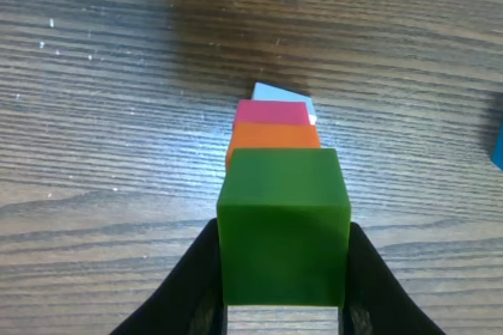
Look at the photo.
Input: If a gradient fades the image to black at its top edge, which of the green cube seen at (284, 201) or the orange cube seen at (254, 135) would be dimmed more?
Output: the orange cube
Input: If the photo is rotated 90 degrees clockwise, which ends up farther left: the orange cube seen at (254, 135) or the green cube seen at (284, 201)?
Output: the green cube
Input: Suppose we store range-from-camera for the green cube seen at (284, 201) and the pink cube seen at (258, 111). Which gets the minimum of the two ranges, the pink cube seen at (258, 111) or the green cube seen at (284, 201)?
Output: the green cube
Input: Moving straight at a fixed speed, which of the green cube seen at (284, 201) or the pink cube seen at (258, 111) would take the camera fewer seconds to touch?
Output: the green cube
